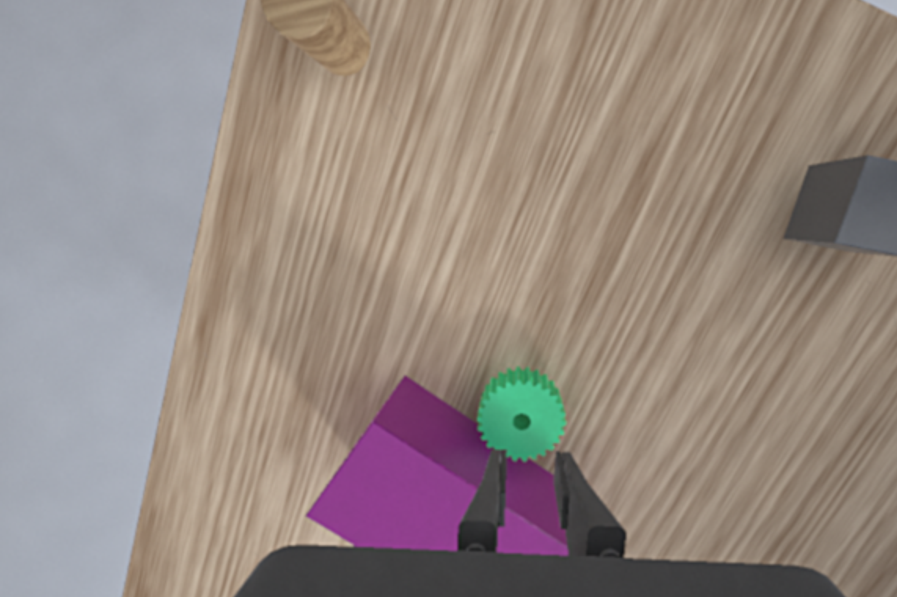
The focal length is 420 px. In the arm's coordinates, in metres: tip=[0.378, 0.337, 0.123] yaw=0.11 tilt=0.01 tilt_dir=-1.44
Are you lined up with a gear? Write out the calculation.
Gear: pixel (522, 399)
Where the gripper would land: (525, 392)
Offset right in the image ≈ -0.002 m
Offset up in the image ≈ -0.005 m
Image right, in the arm's axes = (cos(yaw), sin(yaw)) = (cos(0.11), sin(0.11)) = (0.994, 0.110)
Image up, in the arm's axes = (-sin(yaw), cos(yaw)) = (-0.110, 0.994)
Move = offset right * image right + offset up * image up = -0.002 * (0.994, 0.110) + (-0.005) * (-0.110, 0.994) = (-0.001, -0.005) m
Target = tip + move = (0.378, 0.337) + (-0.001, -0.005) = (0.377, 0.332) m
Distance to move = sqrt((-0.001)^2 + (-0.005)^2) = 0.005 m
Lined up (within 0.02 m)? 0.005 < 0.02, so yes
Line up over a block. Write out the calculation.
Block: pixel (867, 206)
Where the gripper would land: (525, 392)
Offset right in the image ≈ 0.157 m
Offset up in the image ≈ 0.107 m
Image right, in the arm's axes = (cos(yaw), sin(yaw)) = (cos(0.11), sin(0.11)) = (0.994, 0.110)
Image up, in the arm's axes = (-sin(yaw), cos(yaw)) = (-0.110, 0.994)
Move = offset right * image right + offset up * image up = 0.157 * (0.994, 0.110) + 0.107 * (-0.110, 0.994) = (0.144, 0.124) m
Target = tip + move = (0.378, 0.337) + (0.144, 0.124) = (0.522, 0.461) m
Distance to move = sqrt(0.144^2 + 0.124^2) = 0.190 m
Lined up already (within 0.02 m)? 0.190 >= 0.02, so no
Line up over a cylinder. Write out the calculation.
Cylinder: pixel (313, 14)
Where the gripper would land: (525, 392)
Offset right in the image ≈ -0.097 m
Offset up in the image ≈ 0.180 m
Image right, in the arm's axes = (cos(yaw), sin(yaw)) = (cos(0.11), sin(0.11)) = (0.994, 0.110)
Image up, in the arm's axes = (-sin(yaw), cos(yaw)) = (-0.110, 0.994)
Move = offset right * image right + offset up * image up = -0.097 * (0.994, 0.110) + 0.180 * (-0.110, 0.994) = (-0.116, 0.168) m
Target = tip + move = (0.378, 0.337) + (-0.116, 0.168) = (0.262, 0.505) m
Distance to move = sqrt((-0.116)^2 + 0.168^2) = 0.204 m
Lined up already (within 0.02 m)? 0.204 >= 0.02, so no
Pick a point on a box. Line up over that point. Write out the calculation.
Box: pixel (431, 483)
Where the gripper would land: (525, 392)
Offset right in the image ≈ -0.048 m
Offset up in the image ≈ -0.034 m
Image right, in the arm's axes = (cos(yaw), sin(yaw)) = (cos(0.11), sin(0.11)) = (0.994, 0.110)
Image up, in the arm's axes = (-sin(yaw), cos(yaw)) = (-0.110, 0.994)
Move = offset right * image right + offset up * image up = -0.048 * (0.994, 0.110) + (-0.034) * (-0.110, 0.994) = (-0.044, -0.039) m
Target = tip + move = (0.378, 0.337) + (-0.044, -0.039) = (0.334, 0.298) m
Distance to move = sqrt((-0.044)^2 + (-0.039)^2) = 0.059 m
Lined up already (within 0.02 m)? 0.059 >= 0.02, so no
